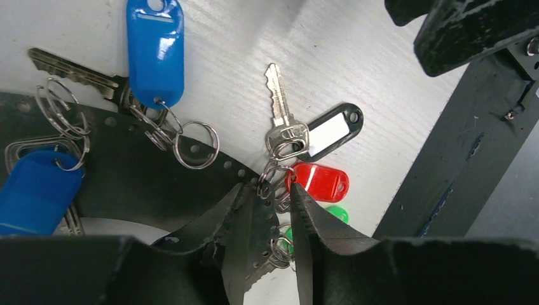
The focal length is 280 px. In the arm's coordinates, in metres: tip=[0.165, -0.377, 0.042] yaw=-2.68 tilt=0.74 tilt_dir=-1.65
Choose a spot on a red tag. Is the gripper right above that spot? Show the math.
Red tag: at (324, 181)
Spot straight below the gripper: (265, 185)
Error right in the picture ≈ 0.040 m
Error up in the picture ≈ -0.004 m
Picture right, in the arm's axes = (cos(yaw), sin(yaw)) = (cos(-2.68), sin(-2.68)) = (-0.895, -0.445)
Picture up, in the arm's axes = (-sin(yaw), cos(yaw)) = (0.445, -0.895)
Move = error right × picture right + error up × picture up = 0.040 × (-0.895, -0.445) + (-0.004) × (0.445, -0.895) = (-0.038, -0.014) m
Goal = tip + move = (0.165, -0.377) + (-0.038, -0.014) = (0.127, -0.391) m
Length of the move = √((-0.038)² + (-0.014)²) = 0.040 m
Lined up (within 0.02 m)? 0.040 ≥ 0.02, so no
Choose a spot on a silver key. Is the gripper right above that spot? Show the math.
Silver key: at (288, 133)
Spot straight below the gripper: (265, 185)
Error right in the picture ≈ 0.015 m
Error up in the picture ≈ 0.028 m
Picture right, in the arm's axes = (cos(yaw), sin(yaw)) = (cos(-2.68), sin(-2.68)) = (-0.895, -0.445)
Picture up, in the arm's axes = (-sin(yaw), cos(yaw)) = (0.445, -0.895)
Move = error right × picture right + error up × picture up = 0.015 × (-0.895, -0.445) + 0.028 × (0.445, -0.895) = (-0.001, -0.032) m
Goal = tip + move = (0.165, -0.377) + (-0.001, -0.032) = (0.164, -0.409) m
Length of the move = √((-0.001)² + (-0.032)²) = 0.032 m
Lined up (within 0.02 m)? 0.032 ≥ 0.02, so no
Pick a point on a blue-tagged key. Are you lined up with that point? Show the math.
Blue-tagged key: at (154, 25)
Spot straight below the gripper: (265, 185)
Error right in the picture ≈ -0.050 m
Error up in the picture ≈ 0.079 m
Picture right, in the arm's axes = (cos(yaw), sin(yaw)) = (cos(-2.68), sin(-2.68)) = (-0.895, -0.445)
Picture up, in the arm's axes = (-sin(yaw), cos(yaw)) = (0.445, -0.895)
Move = error right × picture right + error up × picture up = -0.050 × (-0.895, -0.445) + 0.079 × (0.445, -0.895) = (0.080, -0.048) m
Goal = tip + move = (0.165, -0.377) + (0.080, -0.048) = (0.245, -0.425) m
Length of the move = √(0.080² + (-0.048)²) = 0.093 m
Lined up (within 0.02 m)? 0.093 ≥ 0.02, so no
